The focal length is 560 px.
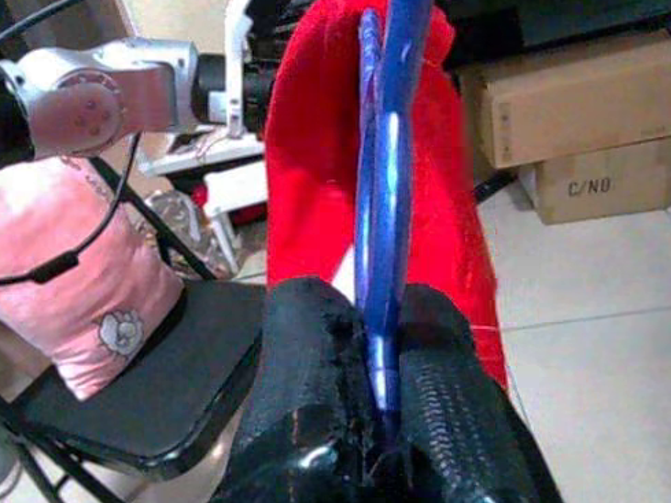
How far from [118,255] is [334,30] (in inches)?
31.36

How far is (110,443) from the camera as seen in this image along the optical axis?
0.795 meters

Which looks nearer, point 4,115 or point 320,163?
point 320,163

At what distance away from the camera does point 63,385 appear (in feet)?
2.971

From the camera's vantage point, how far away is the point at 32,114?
0.329 m

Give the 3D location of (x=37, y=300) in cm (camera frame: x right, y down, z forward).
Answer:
(-43.7, 7.3, 79.8)

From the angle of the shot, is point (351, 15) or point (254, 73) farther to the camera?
point (254, 73)

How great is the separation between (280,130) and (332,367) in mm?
118

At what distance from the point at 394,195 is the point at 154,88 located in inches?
13.79

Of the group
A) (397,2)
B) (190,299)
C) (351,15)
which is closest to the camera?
(397,2)

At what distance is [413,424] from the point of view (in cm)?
6.3

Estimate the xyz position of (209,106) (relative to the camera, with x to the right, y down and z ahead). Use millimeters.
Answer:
(-90, -104, 393)

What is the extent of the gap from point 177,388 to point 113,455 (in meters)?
0.128

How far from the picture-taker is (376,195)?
75mm

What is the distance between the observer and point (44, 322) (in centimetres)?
81.1

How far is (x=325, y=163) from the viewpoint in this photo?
0.176 meters

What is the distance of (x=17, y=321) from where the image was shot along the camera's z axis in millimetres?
803

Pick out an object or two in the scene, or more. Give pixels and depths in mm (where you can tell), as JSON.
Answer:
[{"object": "blue wire", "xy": [387, 272]}, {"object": "pink cushion", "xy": [61, 299], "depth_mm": 812}]
